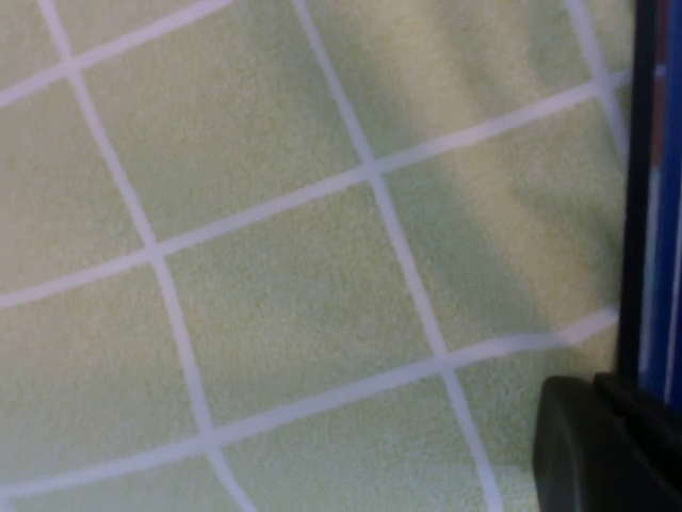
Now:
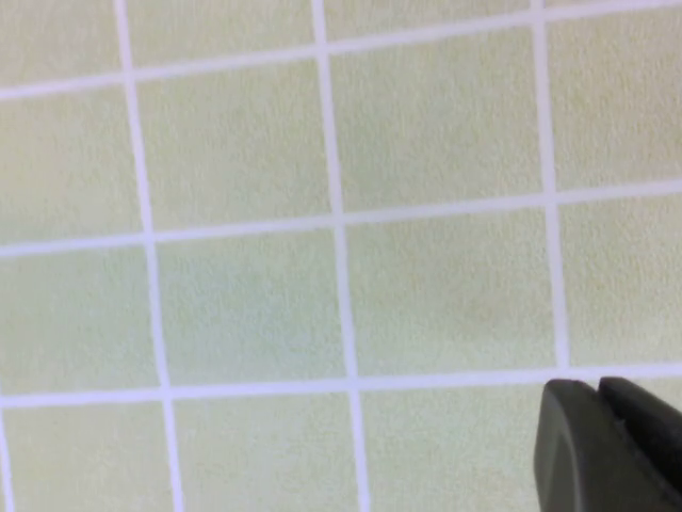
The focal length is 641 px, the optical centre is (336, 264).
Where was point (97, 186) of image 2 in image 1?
out of view
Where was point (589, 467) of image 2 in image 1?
on the gripper
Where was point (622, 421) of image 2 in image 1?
on the gripper
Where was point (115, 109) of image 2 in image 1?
out of view
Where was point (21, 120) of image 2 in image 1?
out of view
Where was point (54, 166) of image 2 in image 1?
out of view
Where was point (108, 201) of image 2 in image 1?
out of view
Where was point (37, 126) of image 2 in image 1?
out of view
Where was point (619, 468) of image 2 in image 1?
on the gripper
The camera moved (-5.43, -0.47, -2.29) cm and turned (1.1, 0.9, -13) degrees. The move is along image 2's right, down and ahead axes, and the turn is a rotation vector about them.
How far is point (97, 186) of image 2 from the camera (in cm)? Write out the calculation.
Match in image 1: out of view, so can't triangulate
Depth by eye ≈ 21.5 cm
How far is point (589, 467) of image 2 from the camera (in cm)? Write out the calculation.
Match in image 1: it moves with the camera, so can't triangulate
Depth by eye ≈ 8.1 cm
